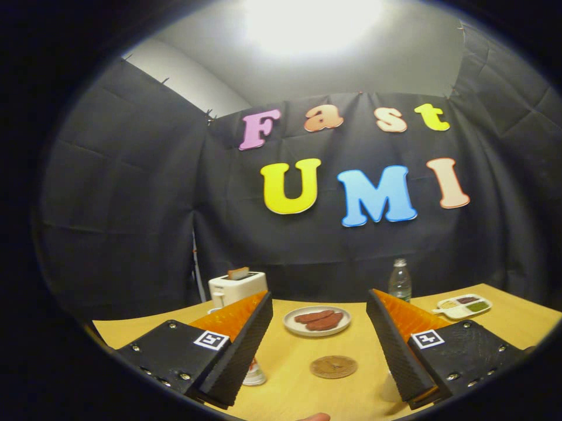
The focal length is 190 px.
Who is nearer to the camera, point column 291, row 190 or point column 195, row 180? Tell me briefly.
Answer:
Point column 291, row 190 is closer.
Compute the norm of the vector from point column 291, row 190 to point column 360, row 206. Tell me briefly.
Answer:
That's roughly 0.294m.
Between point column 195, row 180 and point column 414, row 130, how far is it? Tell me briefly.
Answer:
The distance is about 1.166m.
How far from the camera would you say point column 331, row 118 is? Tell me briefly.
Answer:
The depth is 0.779m.
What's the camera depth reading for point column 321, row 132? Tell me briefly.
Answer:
About 0.786m from the camera.
